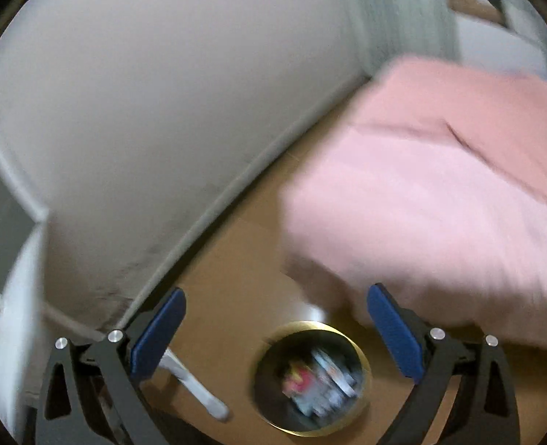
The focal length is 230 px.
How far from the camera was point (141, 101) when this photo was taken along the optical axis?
601mm

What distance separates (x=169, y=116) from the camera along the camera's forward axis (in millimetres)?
717

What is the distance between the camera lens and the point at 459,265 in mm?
242

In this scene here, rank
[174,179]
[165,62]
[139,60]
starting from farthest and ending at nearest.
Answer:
[174,179], [165,62], [139,60]

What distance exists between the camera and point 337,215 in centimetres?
38.0

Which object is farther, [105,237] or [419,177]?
[105,237]

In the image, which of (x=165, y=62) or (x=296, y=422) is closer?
(x=296, y=422)

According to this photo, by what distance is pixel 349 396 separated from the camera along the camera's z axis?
414 mm

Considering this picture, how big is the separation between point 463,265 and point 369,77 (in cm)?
258.5

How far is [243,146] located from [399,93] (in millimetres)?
763

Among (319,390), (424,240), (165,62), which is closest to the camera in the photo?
(424,240)

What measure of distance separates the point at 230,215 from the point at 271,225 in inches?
9.12

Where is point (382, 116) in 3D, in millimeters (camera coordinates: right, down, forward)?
(330, -324, 576)

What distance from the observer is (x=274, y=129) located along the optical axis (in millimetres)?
1225

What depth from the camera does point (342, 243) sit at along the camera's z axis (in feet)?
1.173

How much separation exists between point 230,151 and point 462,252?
3.267 ft

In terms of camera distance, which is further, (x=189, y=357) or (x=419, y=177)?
(x=189, y=357)

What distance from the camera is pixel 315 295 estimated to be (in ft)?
1.560

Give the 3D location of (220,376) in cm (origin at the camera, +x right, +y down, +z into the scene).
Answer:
(-17.9, 51.1, 61.3)

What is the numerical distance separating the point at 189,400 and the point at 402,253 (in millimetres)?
777

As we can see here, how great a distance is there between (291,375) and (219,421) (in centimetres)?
30.8

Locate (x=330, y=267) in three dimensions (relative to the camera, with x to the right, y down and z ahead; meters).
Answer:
(0.095, 0.075, 0.369)

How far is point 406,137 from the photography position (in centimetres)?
48.5
